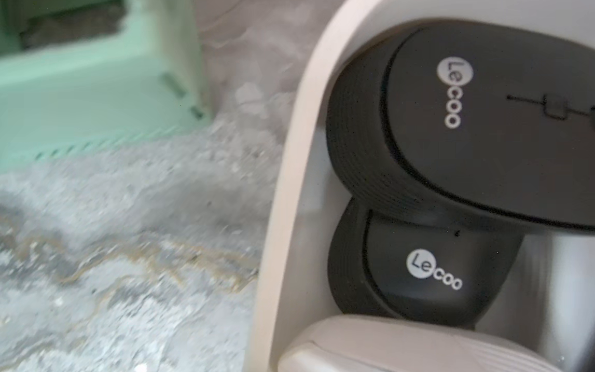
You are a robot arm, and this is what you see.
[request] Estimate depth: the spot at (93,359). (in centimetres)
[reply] 14.4 cm
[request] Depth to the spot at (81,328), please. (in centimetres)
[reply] 14.3 cm
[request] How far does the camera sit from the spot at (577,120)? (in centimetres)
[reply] 10.8 cm
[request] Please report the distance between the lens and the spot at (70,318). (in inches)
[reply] 5.6 in
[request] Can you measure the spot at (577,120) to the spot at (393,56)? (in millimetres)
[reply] 54 mm
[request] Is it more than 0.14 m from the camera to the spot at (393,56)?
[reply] no
